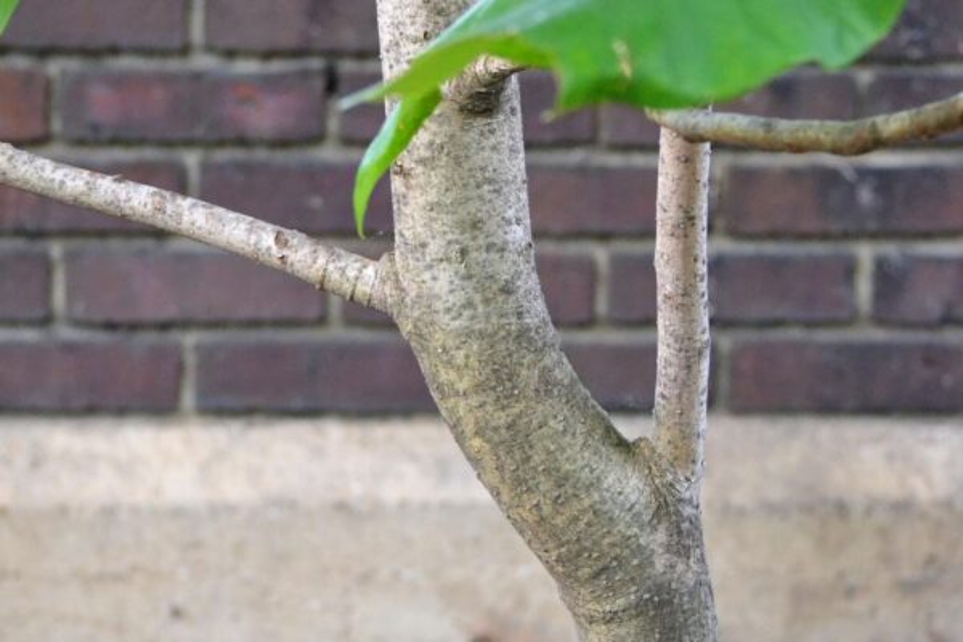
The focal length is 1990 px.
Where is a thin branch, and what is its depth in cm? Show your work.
Location: (681, 305)
Edge pixels: (681, 138), (690, 488)
Apparent size = √((690 − 681)² + (488 − 138)²) = 350 px
Real size ≈ 16.0 cm
Depth = focal length × real size / apparent size = 1990 × 16.0 / 350 = 91.0 cm
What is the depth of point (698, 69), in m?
0.561
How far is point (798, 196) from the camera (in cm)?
164.3
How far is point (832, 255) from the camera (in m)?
1.646
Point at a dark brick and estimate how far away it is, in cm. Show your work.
Location: (193, 106)
Edge pixels: (65, 106), (321, 106)
Apparent size = 321 − 65 = 256 px
Real size ≈ 21.1 cm
Depth = focal length × real size / apparent size = 1990 × 21.1 / 256 = 164.0 cm
